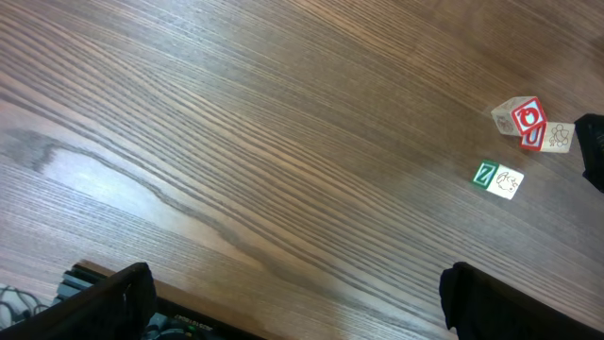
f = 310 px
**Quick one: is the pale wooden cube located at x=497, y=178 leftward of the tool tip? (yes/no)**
no

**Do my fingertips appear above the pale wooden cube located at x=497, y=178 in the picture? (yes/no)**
No.

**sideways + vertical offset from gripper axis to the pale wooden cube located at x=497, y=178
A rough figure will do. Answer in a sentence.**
Go 200mm to the right and 73mm down.

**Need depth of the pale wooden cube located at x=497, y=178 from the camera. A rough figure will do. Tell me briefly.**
Approximately 312mm.

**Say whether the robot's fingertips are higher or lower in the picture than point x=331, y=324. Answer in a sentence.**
The robot's fingertips are higher in the picture.

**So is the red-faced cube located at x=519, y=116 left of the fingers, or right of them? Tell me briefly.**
Hmm, right.

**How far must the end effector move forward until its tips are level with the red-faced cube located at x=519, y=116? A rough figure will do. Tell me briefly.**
The red-faced cube located at x=519, y=116: 224mm.

